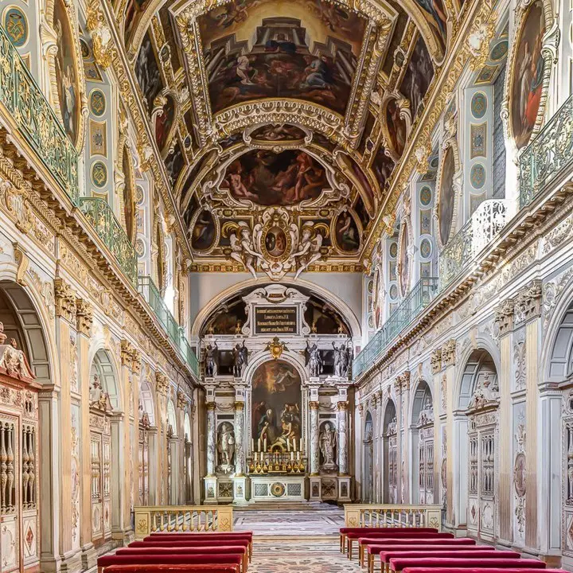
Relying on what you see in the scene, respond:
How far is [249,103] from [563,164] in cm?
1716

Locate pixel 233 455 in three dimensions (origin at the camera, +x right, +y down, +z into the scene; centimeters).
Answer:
(-217, 693, 3509)

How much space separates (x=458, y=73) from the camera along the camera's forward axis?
17391 millimetres

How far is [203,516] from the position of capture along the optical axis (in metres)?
26.2

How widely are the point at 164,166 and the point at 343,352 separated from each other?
559 inches

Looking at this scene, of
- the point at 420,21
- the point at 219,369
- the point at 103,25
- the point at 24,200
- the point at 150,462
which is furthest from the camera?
the point at 219,369

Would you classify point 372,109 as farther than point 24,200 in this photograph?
Yes

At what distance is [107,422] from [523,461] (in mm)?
8343

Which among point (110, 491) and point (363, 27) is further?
point (363, 27)

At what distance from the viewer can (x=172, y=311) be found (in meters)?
28.2

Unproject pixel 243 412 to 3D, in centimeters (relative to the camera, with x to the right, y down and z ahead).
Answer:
(-175, 520, 3528)

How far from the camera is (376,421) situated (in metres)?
30.2

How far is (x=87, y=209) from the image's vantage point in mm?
14992

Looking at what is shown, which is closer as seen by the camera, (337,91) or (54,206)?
(54,206)

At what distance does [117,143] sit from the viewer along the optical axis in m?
17.4

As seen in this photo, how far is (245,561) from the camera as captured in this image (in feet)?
40.3

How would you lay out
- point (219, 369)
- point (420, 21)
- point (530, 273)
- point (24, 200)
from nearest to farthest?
1. point (24, 200)
2. point (530, 273)
3. point (420, 21)
4. point (219, 369)

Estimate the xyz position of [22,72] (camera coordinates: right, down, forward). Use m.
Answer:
(-3.25, -2.64, 10.54)

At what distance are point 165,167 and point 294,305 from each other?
1288 cm

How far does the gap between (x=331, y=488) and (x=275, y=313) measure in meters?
7.46

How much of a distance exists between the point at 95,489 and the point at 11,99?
341 inches

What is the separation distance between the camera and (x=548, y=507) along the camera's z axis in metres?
12.2

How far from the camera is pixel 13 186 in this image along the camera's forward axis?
10.4 m
